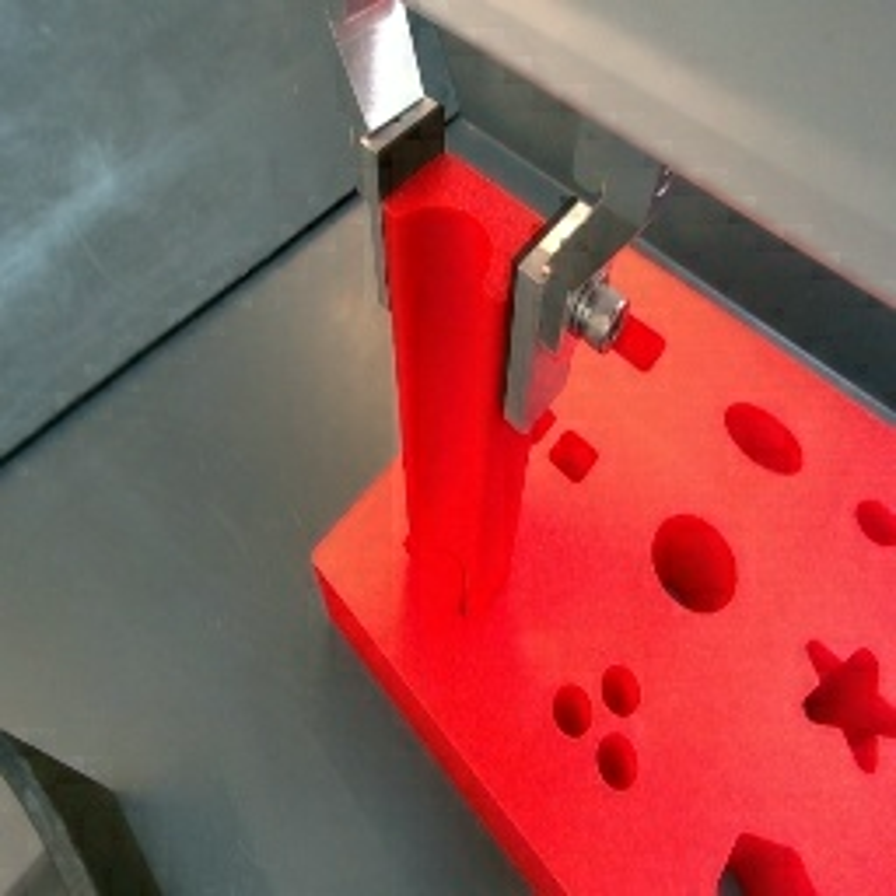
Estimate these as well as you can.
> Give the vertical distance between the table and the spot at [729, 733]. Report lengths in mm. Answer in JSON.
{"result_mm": 49}
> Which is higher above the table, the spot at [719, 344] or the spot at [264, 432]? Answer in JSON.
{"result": "spot at [719, 344]"}
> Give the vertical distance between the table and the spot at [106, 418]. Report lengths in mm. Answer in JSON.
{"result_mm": 0}
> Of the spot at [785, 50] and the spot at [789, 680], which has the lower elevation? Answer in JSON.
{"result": "spot at [789, 680]"}
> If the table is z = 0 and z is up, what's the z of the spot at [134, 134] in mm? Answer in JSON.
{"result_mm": 62}
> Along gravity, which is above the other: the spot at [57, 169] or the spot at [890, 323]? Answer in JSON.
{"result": "spot at [57, 169]"}
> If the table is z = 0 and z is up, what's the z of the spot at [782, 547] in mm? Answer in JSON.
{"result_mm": 49}
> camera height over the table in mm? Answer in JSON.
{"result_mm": 257}
